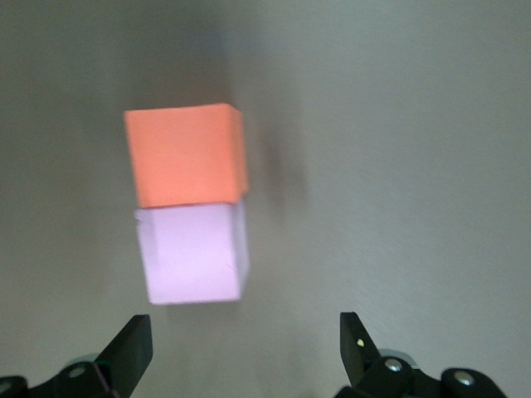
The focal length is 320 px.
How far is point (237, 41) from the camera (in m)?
0.234
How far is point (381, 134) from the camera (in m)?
0.239
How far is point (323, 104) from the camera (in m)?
0.237
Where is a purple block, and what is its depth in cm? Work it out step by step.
Pixel: (192, 245)
Edge pixels: (189, 206), (197, 302)
Size in the image = √((197 - 189)² + (302 - 206)²) = 96 px
Real size ≈ 6.2 cm
Distance = focal length · real size / size in the image = 320 · 6.2 / 96 = 20.7 cm
